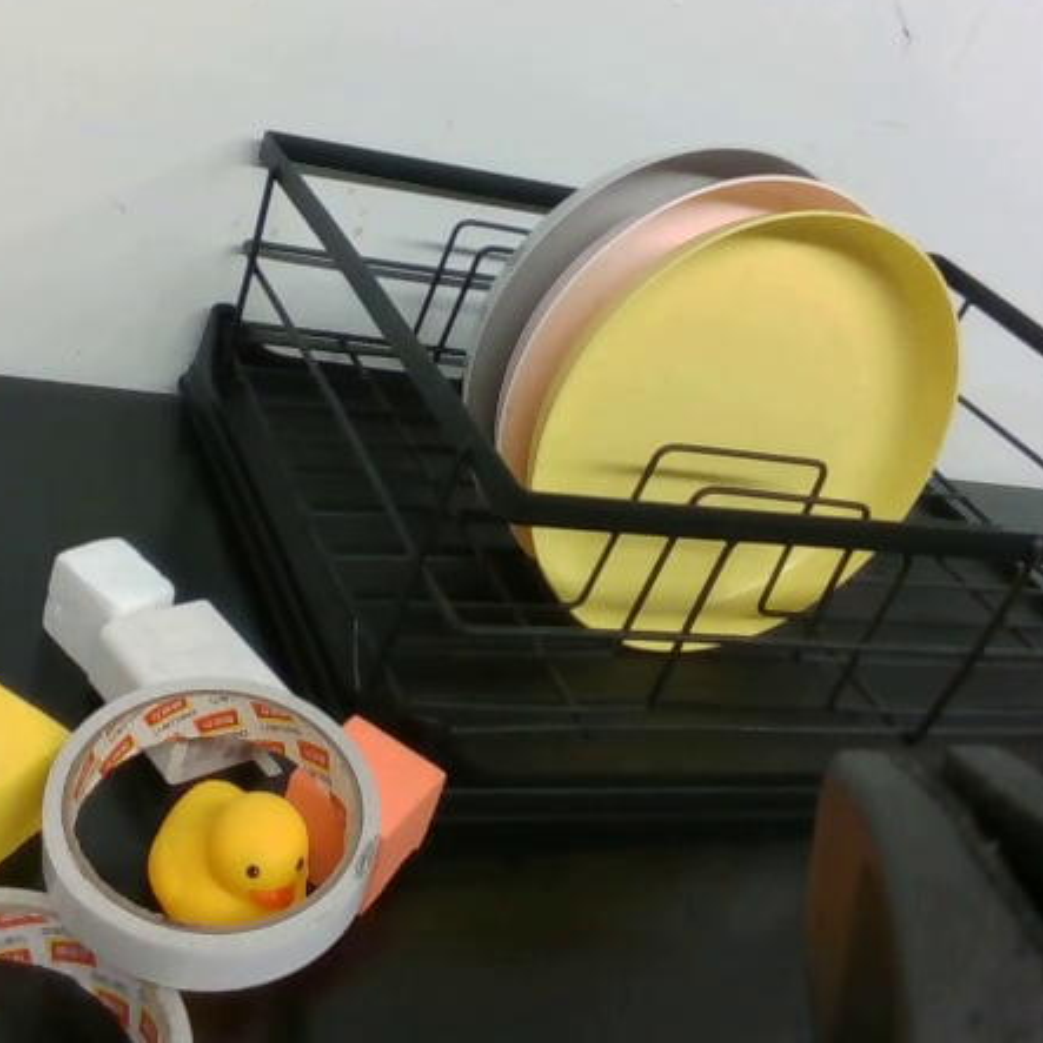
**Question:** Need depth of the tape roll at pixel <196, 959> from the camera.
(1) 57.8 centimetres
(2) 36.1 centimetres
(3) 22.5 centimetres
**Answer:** 2

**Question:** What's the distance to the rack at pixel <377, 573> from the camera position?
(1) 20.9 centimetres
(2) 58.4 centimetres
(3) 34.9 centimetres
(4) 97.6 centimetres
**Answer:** 2

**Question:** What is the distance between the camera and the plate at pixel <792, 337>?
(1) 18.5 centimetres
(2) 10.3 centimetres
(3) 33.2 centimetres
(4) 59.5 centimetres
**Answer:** 4

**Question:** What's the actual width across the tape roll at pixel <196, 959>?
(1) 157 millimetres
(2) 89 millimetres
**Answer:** 2

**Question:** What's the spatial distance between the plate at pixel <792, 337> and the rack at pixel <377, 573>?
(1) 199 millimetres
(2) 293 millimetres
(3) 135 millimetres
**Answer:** 1

